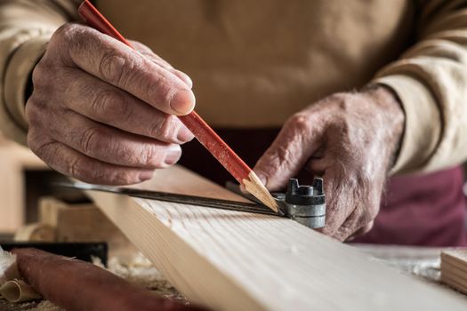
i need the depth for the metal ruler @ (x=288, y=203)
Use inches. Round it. Roughly 23 in.
